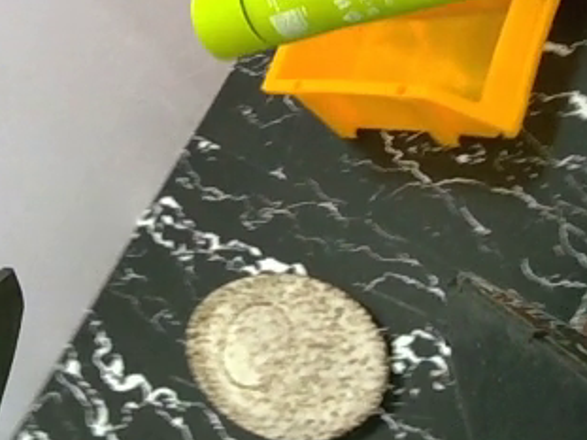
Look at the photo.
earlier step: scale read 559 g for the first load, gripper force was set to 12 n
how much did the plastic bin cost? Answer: i can't tell what the bin cost just from the photo.
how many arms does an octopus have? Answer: eight
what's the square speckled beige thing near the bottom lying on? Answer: the speckled beige thing isn't square, it's roundish, and it's on a dark surface with white veins.
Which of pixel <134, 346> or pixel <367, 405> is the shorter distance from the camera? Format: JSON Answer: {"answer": "pixel <367, 405>"}
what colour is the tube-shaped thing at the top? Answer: bright lime green
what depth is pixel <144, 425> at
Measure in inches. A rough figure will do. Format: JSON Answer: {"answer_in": 24}
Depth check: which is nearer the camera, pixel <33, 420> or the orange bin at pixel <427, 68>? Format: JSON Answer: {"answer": "orange bin at pixel <427, 68>"}
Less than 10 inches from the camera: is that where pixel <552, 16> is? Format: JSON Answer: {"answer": false}
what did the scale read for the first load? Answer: 559 g
